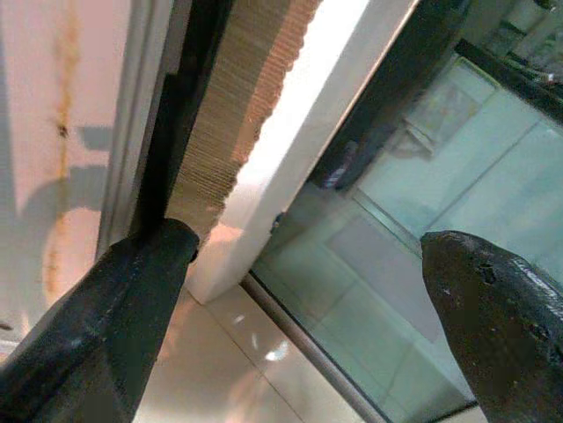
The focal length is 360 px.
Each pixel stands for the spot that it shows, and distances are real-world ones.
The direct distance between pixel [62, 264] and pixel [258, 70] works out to 75 millimetres.
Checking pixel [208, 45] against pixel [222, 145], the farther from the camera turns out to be pixel [222, 145].
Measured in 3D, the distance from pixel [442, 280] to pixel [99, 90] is 90 millimetres.
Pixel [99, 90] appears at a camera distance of 68 millimetres.
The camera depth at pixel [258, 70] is 88 millimetres.
